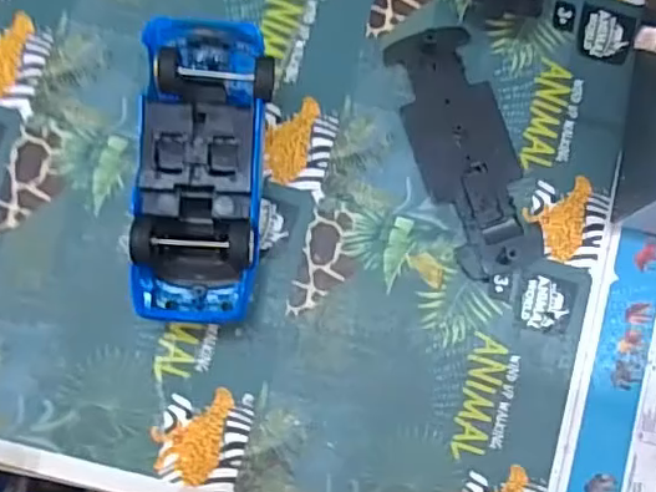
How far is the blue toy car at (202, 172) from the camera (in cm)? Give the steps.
Edge pixels: (212, 20), (190, 324)
Physical span ≈ 13.5 cm
Apparent span = √((212 - 190)² + (324 - 20)²) = 305 px
Focal length ≈ 720 px
Depth = focal length · physical span / apparent span = 720 · 13.5 / 305 = 31.9 cm
